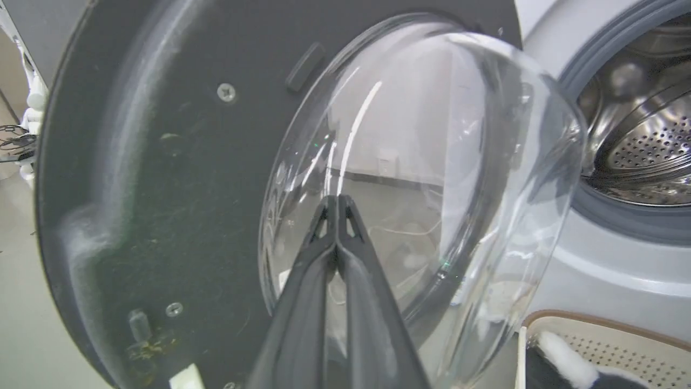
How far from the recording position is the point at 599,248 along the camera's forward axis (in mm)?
400

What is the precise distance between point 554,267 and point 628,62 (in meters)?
0.475

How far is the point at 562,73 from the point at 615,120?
16.41 inches

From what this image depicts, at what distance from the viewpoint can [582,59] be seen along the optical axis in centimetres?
31.5

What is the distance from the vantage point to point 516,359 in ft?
1.461

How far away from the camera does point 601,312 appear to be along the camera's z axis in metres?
0.427

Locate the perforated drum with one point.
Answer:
(643,146)

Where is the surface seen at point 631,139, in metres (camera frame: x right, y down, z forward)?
(0.651, -0.111, 0.565)

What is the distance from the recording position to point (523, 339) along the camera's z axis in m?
0.446

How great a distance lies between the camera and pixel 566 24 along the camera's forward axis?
0.306 metres

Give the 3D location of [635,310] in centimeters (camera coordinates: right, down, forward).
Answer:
(47.1, 19.9, 39.7)

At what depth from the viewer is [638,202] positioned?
1.195ft

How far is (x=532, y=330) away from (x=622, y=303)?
0.146m

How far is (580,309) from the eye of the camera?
1.468ft
